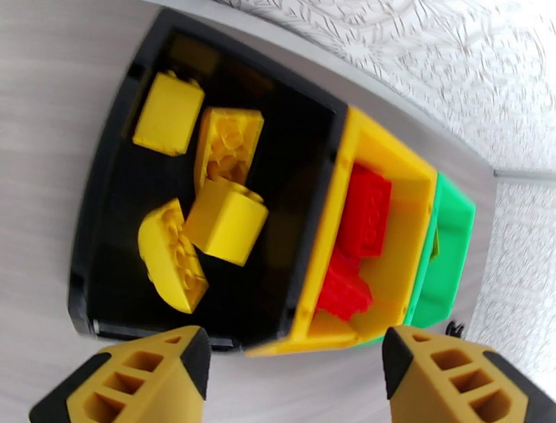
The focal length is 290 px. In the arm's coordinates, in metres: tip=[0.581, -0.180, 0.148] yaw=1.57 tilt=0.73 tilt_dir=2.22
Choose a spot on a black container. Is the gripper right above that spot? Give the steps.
Black container: pixel (246, 310)
Where the gripper would land: (201, 280)
Gap right in the picture ~ 0.027 m
Gap up in the picture ~ -0.024 m
Picture right, in the arm's axes = (cos(yaw), sin(yaw)) = (cos(1.57), sin(1.57)) = (0.001, 1.000)
Picture up, in the arm's axes = (-sin(yaw), cos(yaw)) = (-1.000, 0.001)
Move = gap right * picture right + gap up * picture up = 0.027 * (0.001, 1.000) + (-0.024) * (-1.000, 0.001) = (0.024, 0.027) m
New position = tip + move = (0.581, -0.180) + (0.024, 0.027) = (0.605, -0.153) m
Length of the move = sqrt(0.024**2 + 0.027**2) = 0.036 m
Lined up (within 0.02 m)? 0.036 >= 0.02, so no
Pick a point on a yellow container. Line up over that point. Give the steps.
Yellow container: pixel (368, 144)
Where the gripper would land: (201, 280)
Gap right in the picture ~ 0.102 m
Gap up in the picture ~ 0.084 m
Picture right, in the arm's axes = (cos(yaw), sin(yaw)) = (cos(1.57), sin(1.57)) = (0.001, 1.000)
Picture up, in the arm's axes = (-sin(yaw), cos(yaw)) = (-1.000, 0.001)
Move = gap right * picture right + gap up * picture up = 0.102 * (0.001, 1.000) + 0.084 * (-1.000, 0.001) = (-0.084, 0.102) m
New position = tip + move = (0.581, -0.180) + (-0.084, 0.102) = (0.497, -0.078) m
Length of the move = sqrt((-0.084)**2 + 0.102**2) = 0.132 m
Lined up already (within 0.02 m)? 0.132 >= 0.02, so no
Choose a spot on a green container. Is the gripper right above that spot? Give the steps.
Green container: pixel (452, 216)
Where the gripper would land: (201, 280)
Gap right in the picture ~ 0.285 m
Gap up in the picture ~ 0.023 m
Picture right, in the arm's axes = (cos(yaw), sin(yaw)) = (cos(1.57), sin(1.57)) = (0.001, 1.000)
Picture up, in the arm's axes = (-sin(yaw), cos(yaw)) = (-1.000, 0.001)
Move = gap right * picture right + gap up * picture up = 0.285 * (0.001, 1.000) + 0.023 * (-1.000, 0.001) = (-0.023, 0.285) m
New position = tip + move = (0.581, -0.180) + (-0.023, 0.285) = (0.558, 0.105) m
Length of the move = sqrt((-0.023)**2 + 0.285**2) = 0.286 m
Lined up (within 0.02 m)? 0.286 >= 0.02, so no
